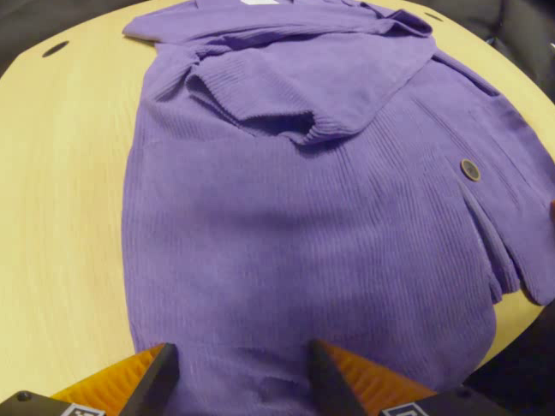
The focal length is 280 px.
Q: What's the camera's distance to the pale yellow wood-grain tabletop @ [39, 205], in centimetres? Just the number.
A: 15.8
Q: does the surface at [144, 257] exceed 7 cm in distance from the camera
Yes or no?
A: Yes.
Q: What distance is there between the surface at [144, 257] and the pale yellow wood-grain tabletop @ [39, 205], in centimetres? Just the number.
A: 11.6
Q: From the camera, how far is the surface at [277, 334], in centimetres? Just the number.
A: 14.1
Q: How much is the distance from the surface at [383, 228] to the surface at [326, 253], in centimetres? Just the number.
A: 4.3
